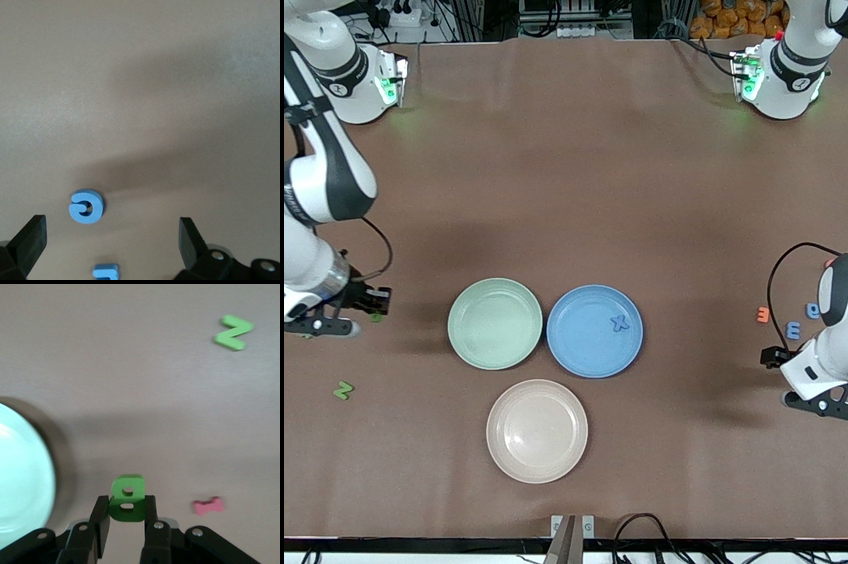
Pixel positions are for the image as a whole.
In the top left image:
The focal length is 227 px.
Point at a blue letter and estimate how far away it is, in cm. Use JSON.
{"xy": [85, 206], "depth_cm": 21.1}
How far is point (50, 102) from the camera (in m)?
0.198
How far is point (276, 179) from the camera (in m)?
0.206
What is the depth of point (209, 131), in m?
0.199
